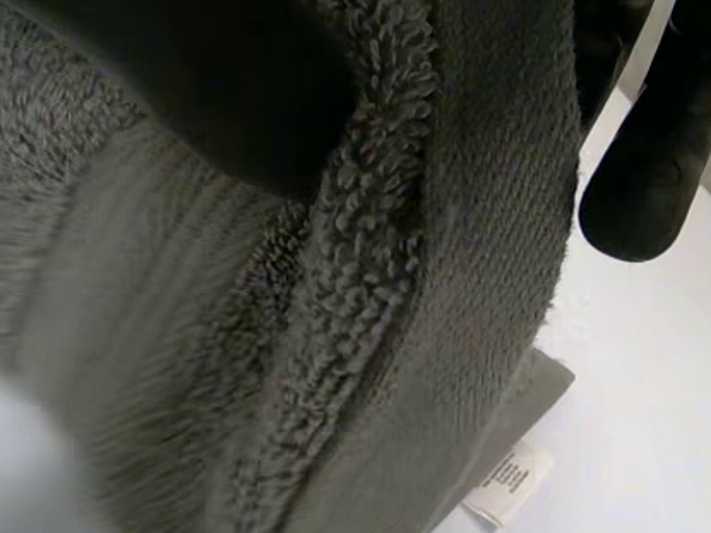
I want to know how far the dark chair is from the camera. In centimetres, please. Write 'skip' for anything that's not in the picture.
skip
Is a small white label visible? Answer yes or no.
Yes
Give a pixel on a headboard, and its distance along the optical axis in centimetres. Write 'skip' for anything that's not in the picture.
skip
